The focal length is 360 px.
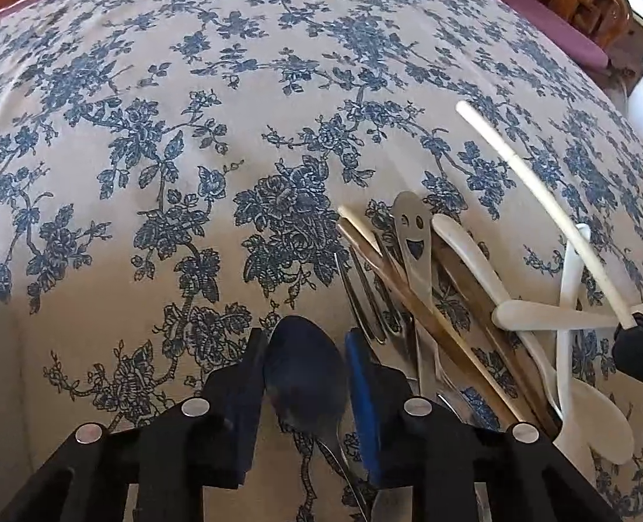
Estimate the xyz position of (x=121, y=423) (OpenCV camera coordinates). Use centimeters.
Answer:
(-7.3, 6.1, 10.8)

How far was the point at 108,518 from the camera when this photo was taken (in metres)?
0.048

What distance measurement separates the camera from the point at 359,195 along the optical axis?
0.554 ft

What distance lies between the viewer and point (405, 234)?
0.158m

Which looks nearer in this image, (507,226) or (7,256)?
(7,256)

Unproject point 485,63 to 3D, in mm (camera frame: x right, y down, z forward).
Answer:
(150, -177, 265)

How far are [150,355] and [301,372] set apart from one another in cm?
5.9

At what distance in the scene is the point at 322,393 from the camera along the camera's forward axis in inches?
4.63

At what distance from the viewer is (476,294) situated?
0.500ft

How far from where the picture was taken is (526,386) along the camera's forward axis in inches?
5.23

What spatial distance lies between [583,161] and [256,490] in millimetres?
302

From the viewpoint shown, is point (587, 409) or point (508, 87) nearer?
point (587, 409)

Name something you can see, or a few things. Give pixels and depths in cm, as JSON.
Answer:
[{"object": "blue floral tablecloth", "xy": [192, 87], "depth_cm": 19.4}, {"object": "metal spoon", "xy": [303, 379], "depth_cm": 11.7}, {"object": "smiley-faced metal handle", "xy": [413, 233], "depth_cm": 16.0}]

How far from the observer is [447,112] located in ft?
0.704

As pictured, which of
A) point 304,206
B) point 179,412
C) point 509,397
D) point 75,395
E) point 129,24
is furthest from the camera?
point 129,24

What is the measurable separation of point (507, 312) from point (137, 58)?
285 millimetres

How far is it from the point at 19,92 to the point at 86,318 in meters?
0.220

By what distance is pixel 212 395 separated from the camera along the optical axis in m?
0.086
